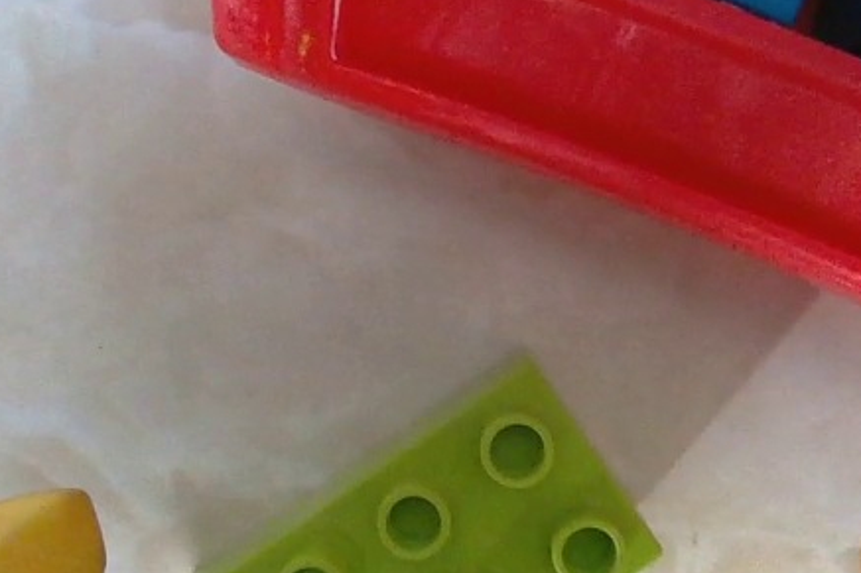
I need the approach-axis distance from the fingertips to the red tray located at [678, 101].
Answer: In the pointing direction, the distance still to close between the jaws and the red tray located at [678, 101] is 1.2 centimeters.
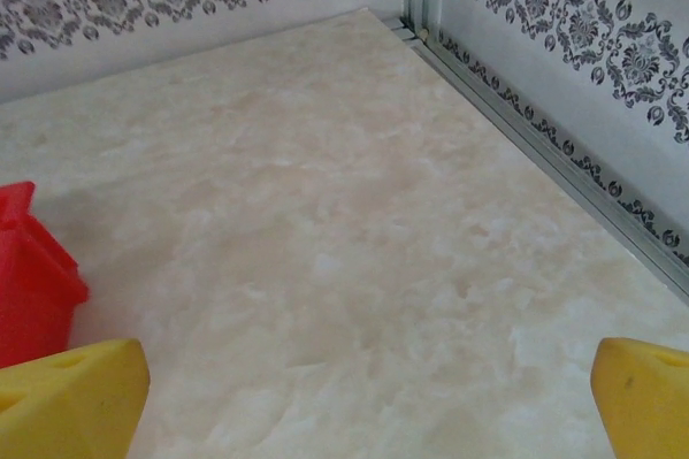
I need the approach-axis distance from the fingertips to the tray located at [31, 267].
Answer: In the pointing direction, the distance still to close between the jaws and the tray located at [31, 267] is 12.8 centimeters.
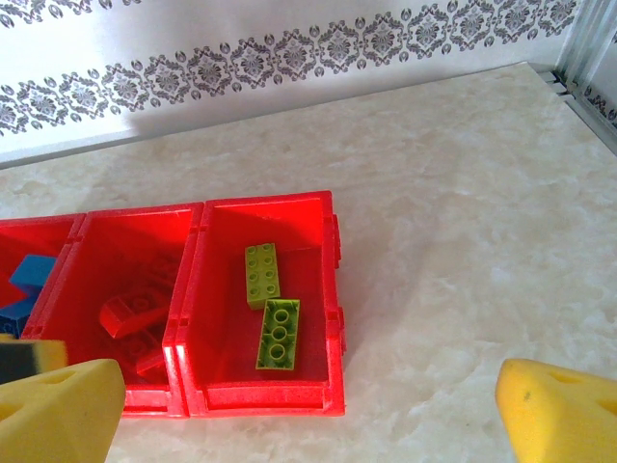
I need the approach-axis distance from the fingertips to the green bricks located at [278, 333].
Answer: In the pointing direction, the distance still to close between the jaws and the green bricks located at [278, 333] is 19.4 centimeters.
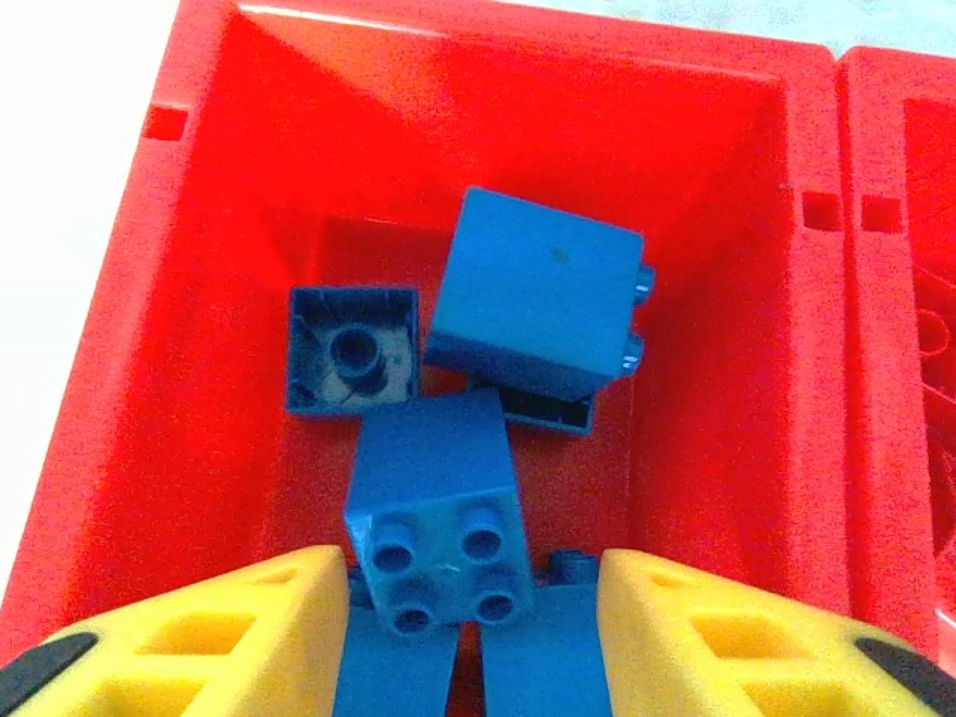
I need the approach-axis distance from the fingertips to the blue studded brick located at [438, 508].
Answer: In the pointing direction, the distance still to close between the jaws and the blue studded brick located at [438, 508] is 1.3 centimeters.
